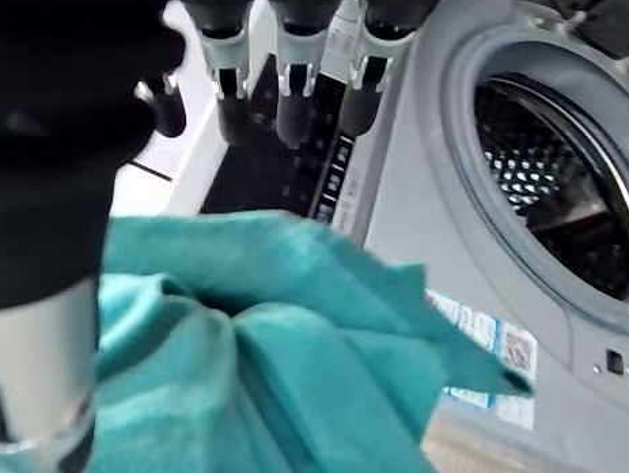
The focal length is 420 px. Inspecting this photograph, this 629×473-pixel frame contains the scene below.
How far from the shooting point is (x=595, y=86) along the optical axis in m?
0.569

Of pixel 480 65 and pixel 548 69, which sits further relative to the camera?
pixel 548 69

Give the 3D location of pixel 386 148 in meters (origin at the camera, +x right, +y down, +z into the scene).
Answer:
(0.061, -0.075, 0.366)

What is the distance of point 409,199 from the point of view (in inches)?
13.99

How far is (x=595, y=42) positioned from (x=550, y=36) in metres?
0.077

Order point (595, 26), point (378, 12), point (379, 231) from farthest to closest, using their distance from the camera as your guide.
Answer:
1. point (595, 26)
2. point (379, 231)
3. point (378, 12)

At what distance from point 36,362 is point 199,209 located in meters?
0.225

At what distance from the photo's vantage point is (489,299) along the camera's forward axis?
345 mm

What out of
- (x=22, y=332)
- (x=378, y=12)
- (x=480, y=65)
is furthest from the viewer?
(x=480, y=65)

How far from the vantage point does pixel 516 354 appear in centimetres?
33.2

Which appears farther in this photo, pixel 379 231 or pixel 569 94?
pixel 569 94

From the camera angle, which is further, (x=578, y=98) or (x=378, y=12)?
(x=578, y=98)

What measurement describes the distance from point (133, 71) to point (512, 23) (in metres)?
0.585

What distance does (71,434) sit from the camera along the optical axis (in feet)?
0.273

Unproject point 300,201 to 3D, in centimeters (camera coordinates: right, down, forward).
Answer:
(-1.0, -2.6, 31.7)

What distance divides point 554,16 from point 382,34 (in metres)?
0.566

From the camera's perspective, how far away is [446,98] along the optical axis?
417mm

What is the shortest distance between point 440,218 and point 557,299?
0.119m

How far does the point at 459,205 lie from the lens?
1.222ft

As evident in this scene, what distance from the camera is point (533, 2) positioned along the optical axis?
1.816 ft

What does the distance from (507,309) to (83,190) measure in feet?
1.143

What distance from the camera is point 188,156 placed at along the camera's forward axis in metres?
0.301

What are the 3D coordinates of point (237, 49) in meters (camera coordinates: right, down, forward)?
(-0.028, -0.068, 0.152)
